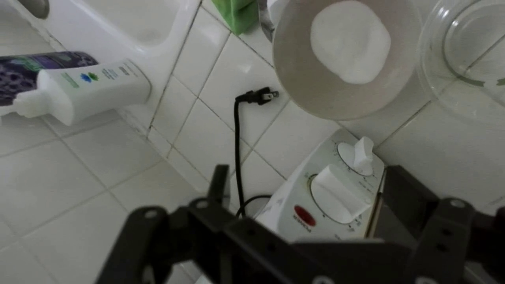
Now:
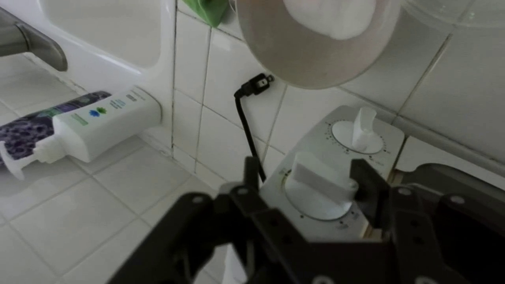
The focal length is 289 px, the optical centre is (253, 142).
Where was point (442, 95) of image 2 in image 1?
[409, 146]
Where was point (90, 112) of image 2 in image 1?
[82, 75]
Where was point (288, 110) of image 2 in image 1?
[281, 124]
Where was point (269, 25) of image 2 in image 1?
[294, 53]
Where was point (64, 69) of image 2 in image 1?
[43, 17]
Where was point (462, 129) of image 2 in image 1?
[417, 175]
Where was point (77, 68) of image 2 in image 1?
[60, 21]
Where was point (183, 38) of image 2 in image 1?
[198, 32]
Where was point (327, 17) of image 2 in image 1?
[341, 61]
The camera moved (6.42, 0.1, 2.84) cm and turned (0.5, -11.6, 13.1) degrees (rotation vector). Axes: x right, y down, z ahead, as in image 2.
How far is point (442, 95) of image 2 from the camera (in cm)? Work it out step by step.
In image 1: (409, 146)
Lens distortion: small
With the camera's turn undone = (409, 146) rotated by (-0.5, 11.6, -13.1) degrees = (491, 101)
Parallax in x = 491 - 442 = 49 px
Pixels from centre = 491 - 253 = 238 px
Depth = (focal length × move right - pixels from centre × move ahead) / parallax = (289 × 6.42 - 238 × 2.84) / 49 = (1855.38 - 675.92) / 49 = 1179.46 / 49 = 24.1 cm
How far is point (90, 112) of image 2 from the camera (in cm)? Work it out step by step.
In image 1: (82, 75)
Lens distortion: small
With the camera's turn undone = (82, 75) rotated by (-0.5, 11.6, -13.1) degrees = (144, 114)
Parallax in x = 144 - 90 = 54 px
Pixels from centre = 144 - 253 = -109 px
Depth = (focal length × move right - pixels from centre × move ahead) / parallax = (289 × 6.42 - (-109) × 2.84) / 54 = (1855.38 - (-309.56)) / 54 = 2164.94 / 54 = 40.1 cm
